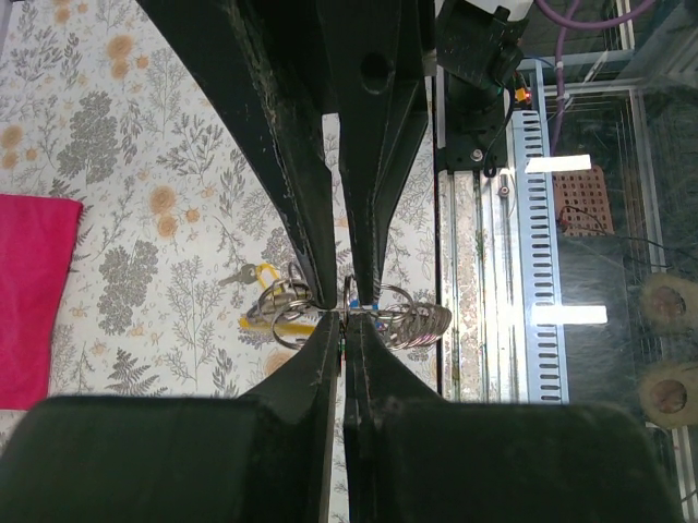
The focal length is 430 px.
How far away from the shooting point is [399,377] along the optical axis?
8.6 cm

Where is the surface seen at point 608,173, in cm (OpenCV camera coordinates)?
(29.5, -10.8, 48.4)

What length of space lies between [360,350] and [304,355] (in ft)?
0.04

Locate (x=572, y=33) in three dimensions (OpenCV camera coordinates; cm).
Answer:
(27.7, -29.4, 52.6)

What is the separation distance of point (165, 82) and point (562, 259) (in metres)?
0.60

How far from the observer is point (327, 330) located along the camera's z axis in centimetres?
11.8

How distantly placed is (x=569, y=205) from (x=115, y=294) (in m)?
0.58

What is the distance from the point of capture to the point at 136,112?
2.036 feet

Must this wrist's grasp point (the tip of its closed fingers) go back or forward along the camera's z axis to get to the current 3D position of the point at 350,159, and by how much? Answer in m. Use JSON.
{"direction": "back", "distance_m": 0.029}

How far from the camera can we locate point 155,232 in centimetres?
57.1

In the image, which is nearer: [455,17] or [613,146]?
[455,17]

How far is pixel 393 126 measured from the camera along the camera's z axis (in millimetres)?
150

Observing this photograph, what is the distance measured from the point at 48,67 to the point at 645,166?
870 mm

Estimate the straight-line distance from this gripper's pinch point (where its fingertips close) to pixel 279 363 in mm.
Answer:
375

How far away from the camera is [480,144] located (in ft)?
1.66

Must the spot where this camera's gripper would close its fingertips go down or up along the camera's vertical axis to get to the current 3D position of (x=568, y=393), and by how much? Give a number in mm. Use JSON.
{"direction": "down", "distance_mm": 114}

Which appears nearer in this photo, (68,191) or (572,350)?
(572,350)

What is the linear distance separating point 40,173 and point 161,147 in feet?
0.66

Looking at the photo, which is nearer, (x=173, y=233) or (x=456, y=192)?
(x=456, y=192)

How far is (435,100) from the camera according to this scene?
21.13 inches

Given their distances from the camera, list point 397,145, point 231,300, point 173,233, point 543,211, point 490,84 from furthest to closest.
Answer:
point 173,233, point 231,300, point 543,211, point 490,84, point 397,145

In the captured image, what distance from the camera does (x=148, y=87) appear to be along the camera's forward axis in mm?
627

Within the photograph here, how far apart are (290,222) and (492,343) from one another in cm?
38.4

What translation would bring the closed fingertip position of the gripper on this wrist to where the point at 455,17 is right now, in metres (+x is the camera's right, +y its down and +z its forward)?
(0.101, -0.252, 0.244)

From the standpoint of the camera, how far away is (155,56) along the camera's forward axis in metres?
0.64

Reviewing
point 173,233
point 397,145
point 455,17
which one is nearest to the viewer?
point 397,145

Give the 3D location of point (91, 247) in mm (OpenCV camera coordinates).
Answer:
(-363, -27, 585)
